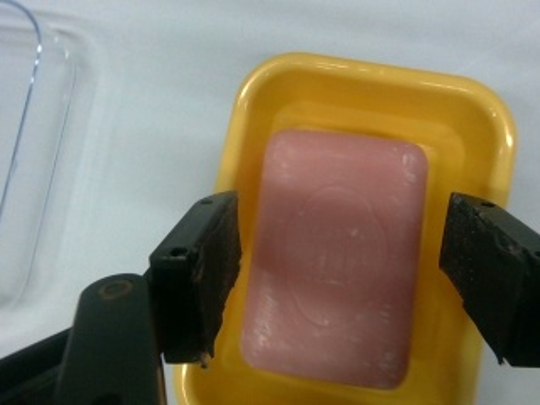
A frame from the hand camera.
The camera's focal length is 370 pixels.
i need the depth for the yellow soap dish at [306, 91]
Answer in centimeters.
13

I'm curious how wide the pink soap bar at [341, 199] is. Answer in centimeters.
4

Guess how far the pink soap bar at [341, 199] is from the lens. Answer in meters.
0.10

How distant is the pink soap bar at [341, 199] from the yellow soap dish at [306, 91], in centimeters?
5

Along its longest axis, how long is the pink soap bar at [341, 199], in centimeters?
7

